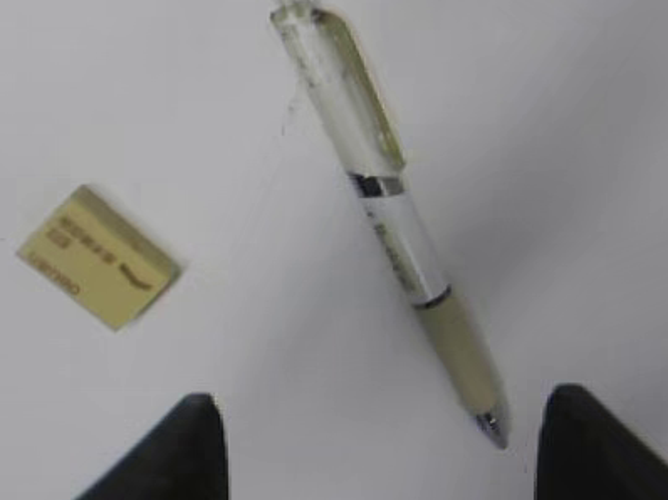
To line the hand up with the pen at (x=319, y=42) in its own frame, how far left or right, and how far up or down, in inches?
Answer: left by 0.5 inches, then up by 1.7 inches
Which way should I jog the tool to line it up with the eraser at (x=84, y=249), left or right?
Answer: left
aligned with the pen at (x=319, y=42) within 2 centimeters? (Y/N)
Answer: N
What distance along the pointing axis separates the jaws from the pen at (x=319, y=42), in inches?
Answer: around 3.9 inches
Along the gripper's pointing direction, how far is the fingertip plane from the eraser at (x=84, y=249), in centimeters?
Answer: around 9.0 centimeters
